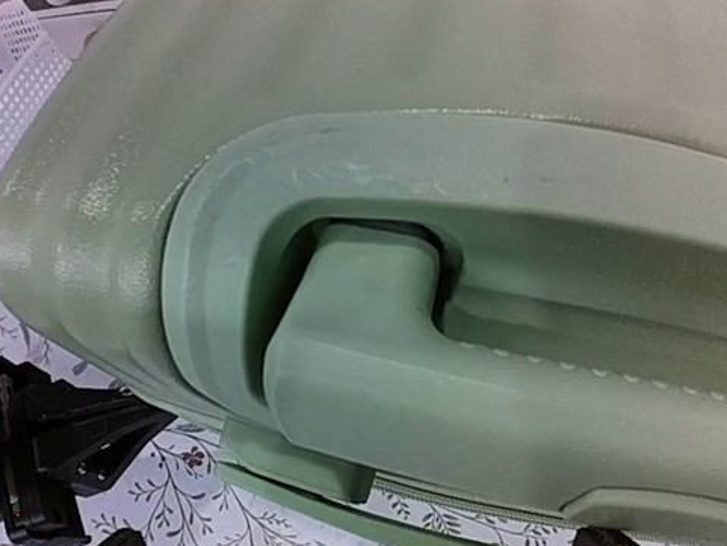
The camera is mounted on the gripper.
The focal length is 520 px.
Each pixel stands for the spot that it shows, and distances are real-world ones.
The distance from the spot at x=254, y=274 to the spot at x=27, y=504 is 7.8 inches.
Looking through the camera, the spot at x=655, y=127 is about 3.6 inches away.
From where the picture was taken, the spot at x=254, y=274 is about 3.8 inches away.
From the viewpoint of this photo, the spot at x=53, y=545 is 8.1 inches away.
